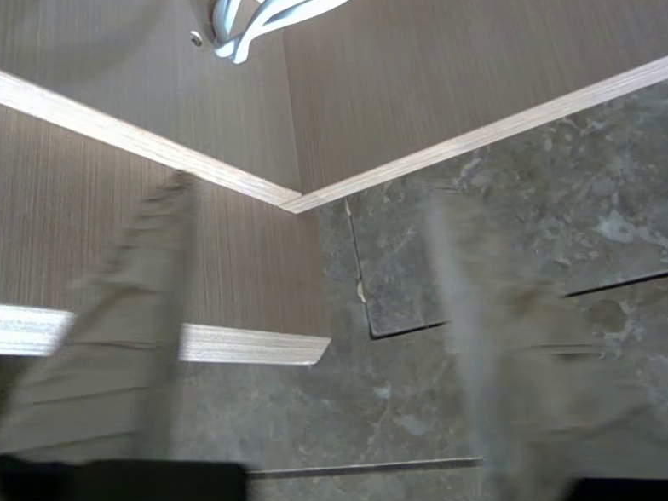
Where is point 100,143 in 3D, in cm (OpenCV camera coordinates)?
(-9.8, -4.5, 22.0)

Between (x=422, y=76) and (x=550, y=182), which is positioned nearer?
(x=422, y=76)

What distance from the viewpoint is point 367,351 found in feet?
1.345

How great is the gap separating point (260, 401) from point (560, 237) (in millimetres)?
258

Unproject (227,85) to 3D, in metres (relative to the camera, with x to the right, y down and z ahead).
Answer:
(-0.055, -0.085, 0.279)

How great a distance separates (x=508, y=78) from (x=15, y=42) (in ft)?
0.679

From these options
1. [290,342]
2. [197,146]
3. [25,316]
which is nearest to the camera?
[25,316]

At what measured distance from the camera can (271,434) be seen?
442 millimetres

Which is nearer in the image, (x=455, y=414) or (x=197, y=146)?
(x=197, y=146)

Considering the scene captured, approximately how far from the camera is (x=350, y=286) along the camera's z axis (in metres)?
0.428

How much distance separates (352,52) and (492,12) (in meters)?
0.078

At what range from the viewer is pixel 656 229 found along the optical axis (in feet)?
1.073

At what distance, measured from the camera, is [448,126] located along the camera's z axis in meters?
0.272

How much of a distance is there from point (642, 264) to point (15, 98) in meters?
0.324

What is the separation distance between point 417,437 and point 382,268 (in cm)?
11.8

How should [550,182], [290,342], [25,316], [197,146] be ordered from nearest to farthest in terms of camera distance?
[25,316] < [197,146] < [290,342] < [550,182]

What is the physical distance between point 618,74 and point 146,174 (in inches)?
7.95

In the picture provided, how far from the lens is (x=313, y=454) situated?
0.417 m

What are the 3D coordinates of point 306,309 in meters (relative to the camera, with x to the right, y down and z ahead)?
(-0.016, 0.034, 0.319)

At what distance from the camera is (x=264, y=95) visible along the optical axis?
308mm

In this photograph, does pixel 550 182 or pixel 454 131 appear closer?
pixel 454 131

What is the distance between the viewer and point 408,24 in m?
0.296

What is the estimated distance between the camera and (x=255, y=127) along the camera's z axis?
29.1cm
